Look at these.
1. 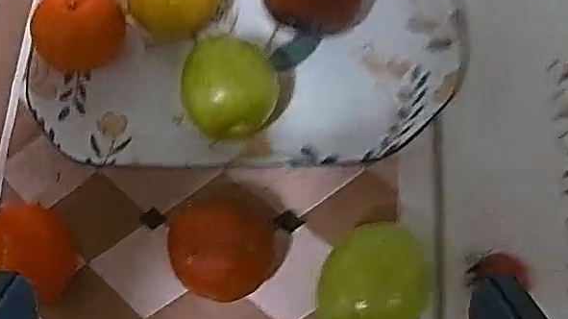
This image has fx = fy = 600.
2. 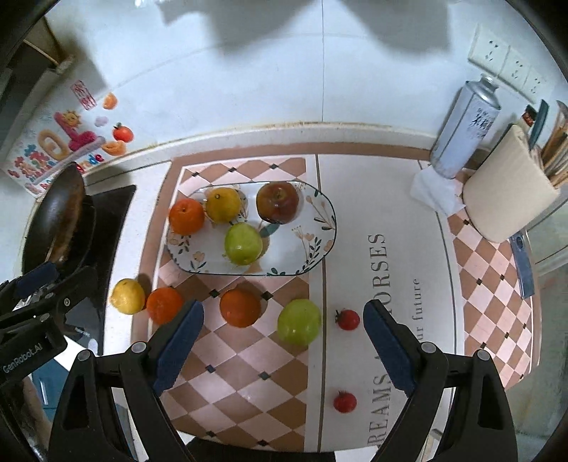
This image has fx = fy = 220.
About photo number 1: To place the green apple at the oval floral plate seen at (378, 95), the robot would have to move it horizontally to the right in the image.
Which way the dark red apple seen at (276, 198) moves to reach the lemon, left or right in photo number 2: left.
